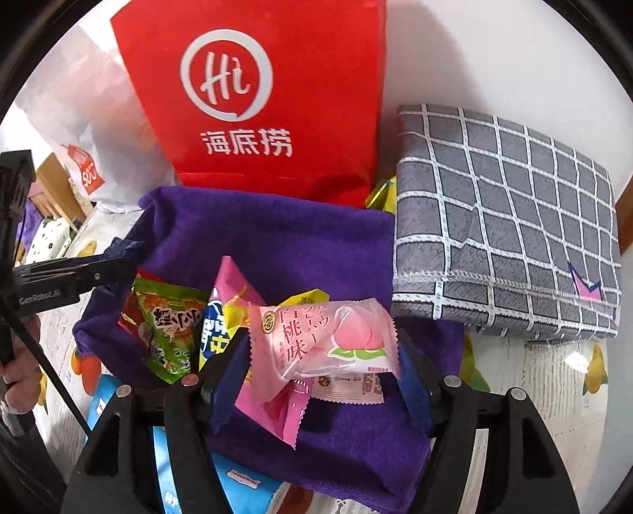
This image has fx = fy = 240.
the spot at (469, 84)–the spot at (299, 213) distance (centimetres):
24.7
Euclidean distance the spot at (161, 263) to the spot at (402, 457) (centimetres):
28.6
the spot at (495, 120) → the spot at (516, 295) length (centimetres):
19.8
depth reading for the spot at (161, 263) (centimetres):
23.0
viewer distance to the spot at (402, 457) (centimetres):
11.3
